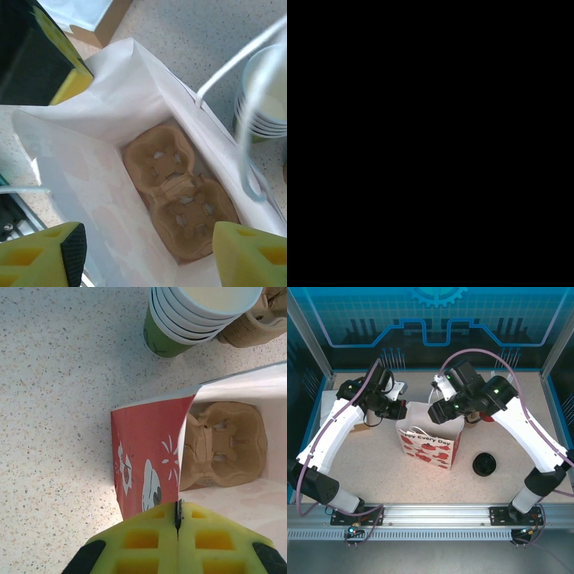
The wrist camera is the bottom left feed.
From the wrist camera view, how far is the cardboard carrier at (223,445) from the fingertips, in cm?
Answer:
That's about 28.1 cm.
